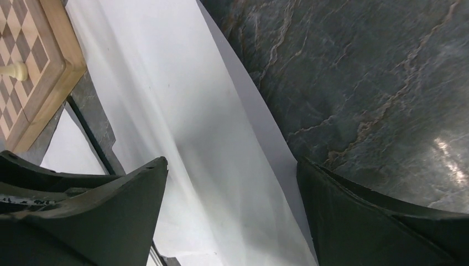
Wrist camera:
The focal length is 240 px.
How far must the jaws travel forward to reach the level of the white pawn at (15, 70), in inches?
6 inches

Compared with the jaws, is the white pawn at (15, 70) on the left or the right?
left

